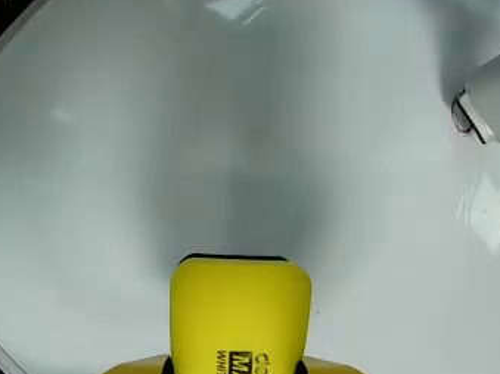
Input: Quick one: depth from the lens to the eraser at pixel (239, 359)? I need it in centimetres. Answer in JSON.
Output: {"value_cm": 8.8}
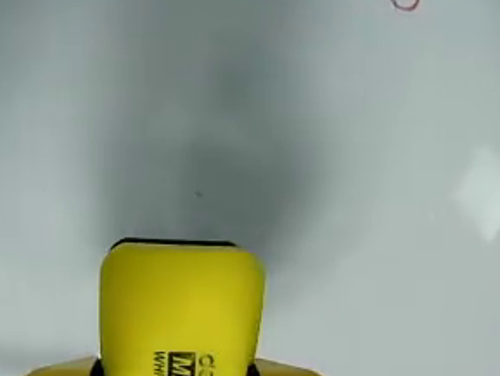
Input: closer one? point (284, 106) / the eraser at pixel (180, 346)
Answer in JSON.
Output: {"value": "eraser at pixel (180, 346)"}
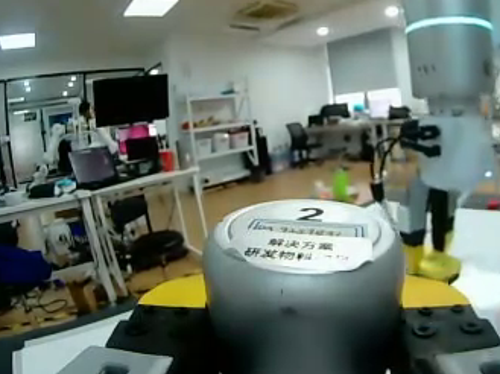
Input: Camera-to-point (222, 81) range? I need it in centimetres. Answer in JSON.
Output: {"value_cm": 522.9}
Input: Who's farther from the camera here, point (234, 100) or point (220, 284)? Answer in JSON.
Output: {"value": "point (234, 100)"}
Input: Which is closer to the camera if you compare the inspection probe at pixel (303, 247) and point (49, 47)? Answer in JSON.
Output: {"value": "inspection probe at pixel (303, 247)"}
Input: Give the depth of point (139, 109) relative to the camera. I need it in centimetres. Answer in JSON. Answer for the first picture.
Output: {"value_cm": 17.1}
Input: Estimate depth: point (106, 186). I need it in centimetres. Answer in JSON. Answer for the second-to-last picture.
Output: {"value_cm": 16.0}
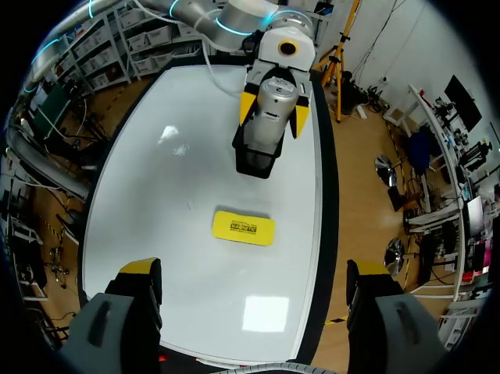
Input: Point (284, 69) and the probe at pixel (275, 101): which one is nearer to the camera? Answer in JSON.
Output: {"value": "probe at pixel (275, 101)"}
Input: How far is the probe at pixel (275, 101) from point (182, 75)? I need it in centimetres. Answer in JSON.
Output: {"value_cm": 52.7}
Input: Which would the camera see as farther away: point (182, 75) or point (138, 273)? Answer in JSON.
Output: {"value": "point (182, 75)"}
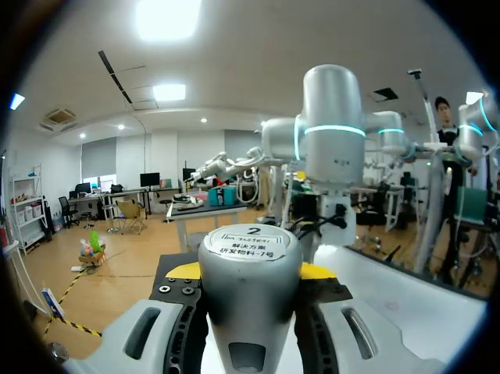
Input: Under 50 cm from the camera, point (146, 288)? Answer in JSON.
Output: {"value": false}
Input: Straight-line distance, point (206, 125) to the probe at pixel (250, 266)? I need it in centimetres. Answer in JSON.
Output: {"value_cm": 491.4}
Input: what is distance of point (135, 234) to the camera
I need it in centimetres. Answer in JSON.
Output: {"value_cm": 258.2}
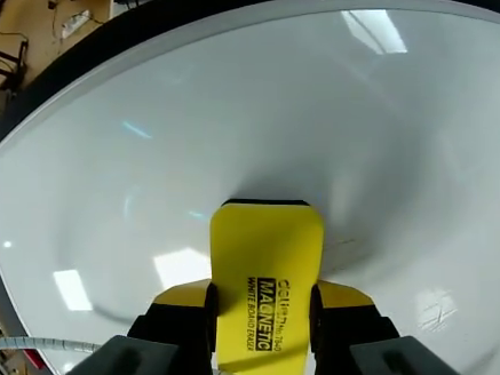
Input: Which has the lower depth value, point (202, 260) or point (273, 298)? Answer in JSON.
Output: {"value": "point (273, 298)"}
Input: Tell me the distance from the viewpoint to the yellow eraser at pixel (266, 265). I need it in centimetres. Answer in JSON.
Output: {"value_cm": 9.5}
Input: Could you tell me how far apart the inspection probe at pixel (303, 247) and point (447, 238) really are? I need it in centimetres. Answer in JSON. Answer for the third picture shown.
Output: {"value_cm": 37.6}
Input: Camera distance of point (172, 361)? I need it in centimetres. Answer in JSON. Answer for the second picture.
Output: {"value_cm": 8.8}
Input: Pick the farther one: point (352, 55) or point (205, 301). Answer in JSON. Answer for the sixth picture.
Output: {"value": "point (352, 55)"}
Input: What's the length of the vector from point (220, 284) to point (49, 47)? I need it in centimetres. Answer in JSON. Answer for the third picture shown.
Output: {"value_cm": 579.1}
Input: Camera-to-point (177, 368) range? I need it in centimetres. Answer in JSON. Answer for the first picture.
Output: {"value_cm": 8.8}
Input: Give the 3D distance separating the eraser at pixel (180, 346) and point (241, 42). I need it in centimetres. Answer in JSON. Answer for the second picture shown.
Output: {"value_cm": 14.4}
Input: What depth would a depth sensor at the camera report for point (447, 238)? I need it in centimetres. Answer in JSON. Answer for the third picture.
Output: {"value_cm": 35.9}
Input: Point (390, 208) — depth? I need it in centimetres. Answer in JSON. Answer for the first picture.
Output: {"value_cm": 17.7}
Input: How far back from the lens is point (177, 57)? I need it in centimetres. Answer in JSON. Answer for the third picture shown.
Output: {"value_cm": 483.2}
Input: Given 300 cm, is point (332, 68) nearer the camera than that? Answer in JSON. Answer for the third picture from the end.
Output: {"value": true}
